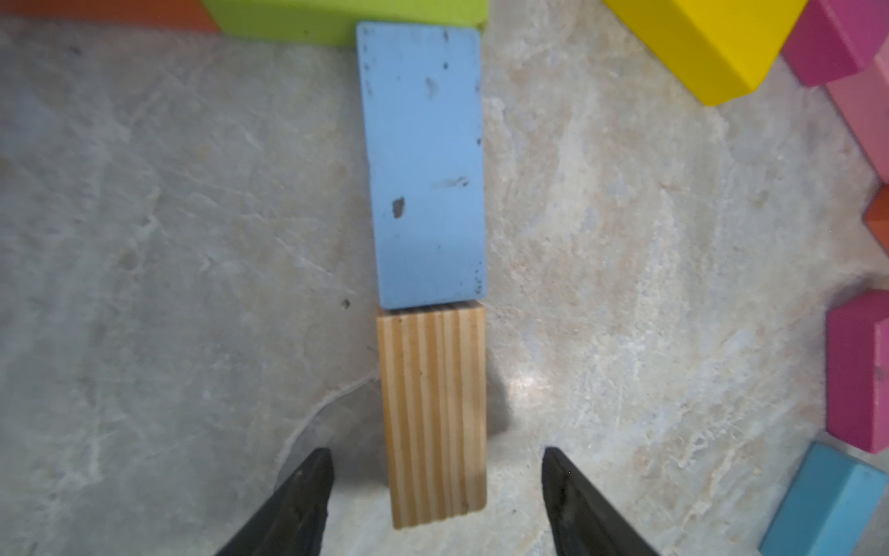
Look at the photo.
Input: Is the gripper's aim off the light blue block located at (426, 163) by no more than 3.7 centimeters? True or false?
Output: false
Input: What's the offset between my fingertips and the green block located at (346, 19), per axis of my own frame? A rough figure will do. Tell me briefly.
Output: 2 centimeters left, 11 centimeters up and 2 centimeters forward in the gripper frame.
Input: Give the distance from the end effector fingertips to the plain wood block located at (433, 413). A rough figure will do. Tell me briefly.
Output: It's 2 centimeters.
